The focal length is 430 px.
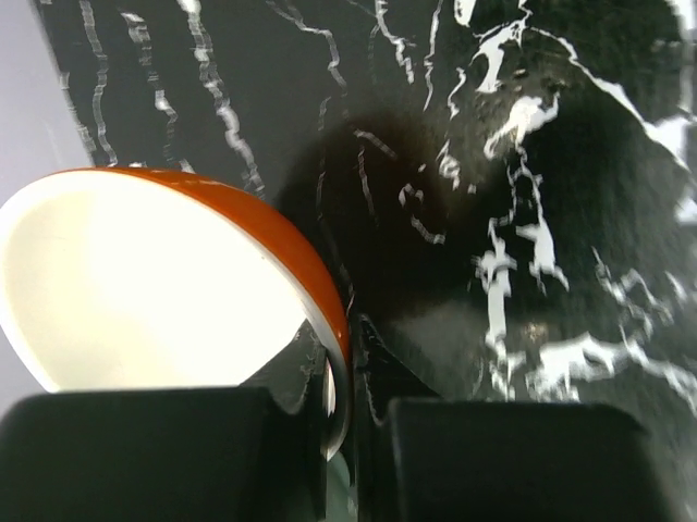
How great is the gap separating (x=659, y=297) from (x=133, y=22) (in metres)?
0.22

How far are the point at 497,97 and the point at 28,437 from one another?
126 mm

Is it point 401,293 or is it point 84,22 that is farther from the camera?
point 84,22

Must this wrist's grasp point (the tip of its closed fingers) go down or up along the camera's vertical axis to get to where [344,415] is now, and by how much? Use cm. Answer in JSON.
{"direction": "down", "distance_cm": 2.3}

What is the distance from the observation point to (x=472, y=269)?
0.14m

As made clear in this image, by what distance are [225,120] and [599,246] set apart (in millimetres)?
146

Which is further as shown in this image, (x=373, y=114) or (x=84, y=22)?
(x=84, y=22)

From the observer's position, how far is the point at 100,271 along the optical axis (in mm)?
147

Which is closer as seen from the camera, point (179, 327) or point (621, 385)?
point (621, 385)

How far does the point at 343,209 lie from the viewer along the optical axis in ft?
0.53

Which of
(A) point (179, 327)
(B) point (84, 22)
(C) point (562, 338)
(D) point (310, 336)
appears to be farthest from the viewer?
(B) point (84, 22)

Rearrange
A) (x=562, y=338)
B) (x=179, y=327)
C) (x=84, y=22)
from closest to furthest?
(x=562, y=338) → (x=179, y=327) → (x=84, y=22)

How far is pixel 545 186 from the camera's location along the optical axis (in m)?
0.12

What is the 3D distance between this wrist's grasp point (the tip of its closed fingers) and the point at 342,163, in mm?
56

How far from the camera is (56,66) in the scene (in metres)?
0.22

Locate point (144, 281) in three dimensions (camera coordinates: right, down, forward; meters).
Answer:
(-0.075, 0.006, 0.153)

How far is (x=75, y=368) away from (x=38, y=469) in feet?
0.47

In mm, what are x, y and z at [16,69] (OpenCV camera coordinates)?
(-194, -114, 245)

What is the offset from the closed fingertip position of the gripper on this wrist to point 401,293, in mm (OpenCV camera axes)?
(22, -9, 14)

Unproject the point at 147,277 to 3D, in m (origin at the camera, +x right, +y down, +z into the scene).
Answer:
(-0.073, 0.005, 0.153)

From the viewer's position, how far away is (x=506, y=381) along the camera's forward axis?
153mm

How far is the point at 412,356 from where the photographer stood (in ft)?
0.56

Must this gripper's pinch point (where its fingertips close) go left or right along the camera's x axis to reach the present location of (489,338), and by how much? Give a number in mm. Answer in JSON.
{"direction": "right", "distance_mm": 51}

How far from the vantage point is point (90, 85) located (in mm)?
214

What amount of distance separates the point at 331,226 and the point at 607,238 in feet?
0.31

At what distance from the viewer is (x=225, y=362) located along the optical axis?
16.5 centimetres

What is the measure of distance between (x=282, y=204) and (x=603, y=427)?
0.16m
